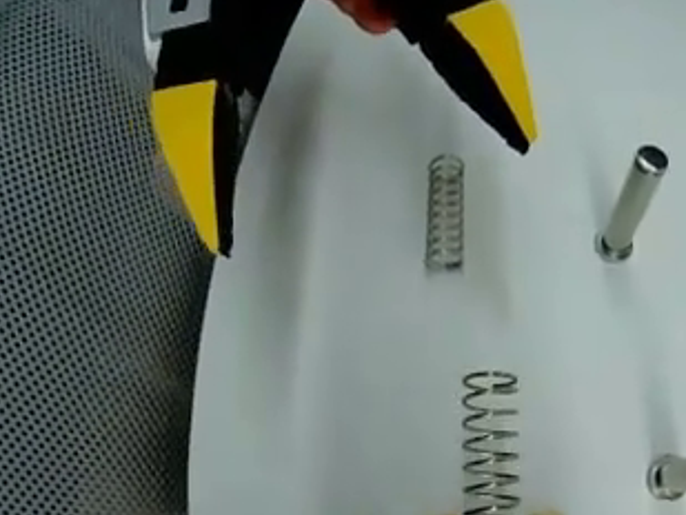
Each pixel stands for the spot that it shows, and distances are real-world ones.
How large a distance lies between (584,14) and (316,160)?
0.699 feet

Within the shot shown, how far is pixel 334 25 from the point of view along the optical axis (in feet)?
1.030

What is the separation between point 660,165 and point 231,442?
0.623 ft

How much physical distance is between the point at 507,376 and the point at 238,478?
0.113 metres

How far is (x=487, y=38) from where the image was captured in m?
0.128

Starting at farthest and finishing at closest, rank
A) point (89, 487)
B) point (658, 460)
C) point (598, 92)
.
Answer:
point (598, 92)
point (89, 487)
point (658, 460)

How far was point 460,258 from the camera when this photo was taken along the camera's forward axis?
189mm

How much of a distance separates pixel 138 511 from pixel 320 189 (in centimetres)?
17.4

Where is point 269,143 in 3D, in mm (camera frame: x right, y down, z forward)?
(-43, -64, 260)

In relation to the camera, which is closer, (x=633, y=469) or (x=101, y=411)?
(x=633, y=469)

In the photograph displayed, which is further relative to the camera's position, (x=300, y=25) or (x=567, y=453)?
(x=300, y=25)

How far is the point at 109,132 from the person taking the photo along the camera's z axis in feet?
0.686

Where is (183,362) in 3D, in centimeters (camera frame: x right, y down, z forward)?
(-8.3, 5.0, 22.6)

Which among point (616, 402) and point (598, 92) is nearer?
point (616, 402)

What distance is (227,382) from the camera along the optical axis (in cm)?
19.2

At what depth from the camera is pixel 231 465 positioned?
0.570 feet

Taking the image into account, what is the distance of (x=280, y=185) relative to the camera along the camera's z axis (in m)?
0.240

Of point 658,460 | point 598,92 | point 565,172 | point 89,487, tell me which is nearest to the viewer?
point 658,460

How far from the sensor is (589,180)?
7.70 inches

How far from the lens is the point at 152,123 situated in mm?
231

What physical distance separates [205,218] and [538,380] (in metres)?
0.126

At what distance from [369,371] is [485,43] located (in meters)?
0.124

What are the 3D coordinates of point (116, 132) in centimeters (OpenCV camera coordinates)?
(-11.7, -6.4, 21.3)
